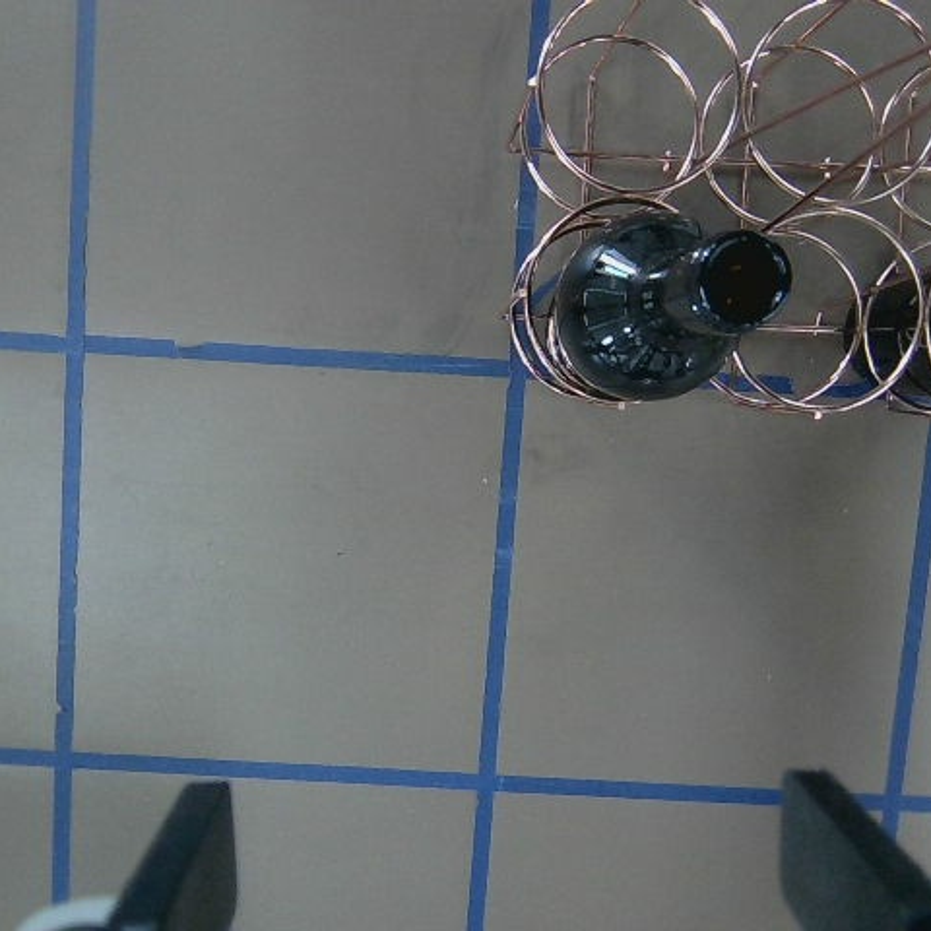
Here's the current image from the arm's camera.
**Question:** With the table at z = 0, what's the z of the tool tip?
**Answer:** Around 350 millimeters.

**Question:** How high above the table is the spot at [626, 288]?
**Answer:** Around 180 millimeters.

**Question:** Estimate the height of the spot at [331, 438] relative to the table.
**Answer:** Around 0 millimeters.

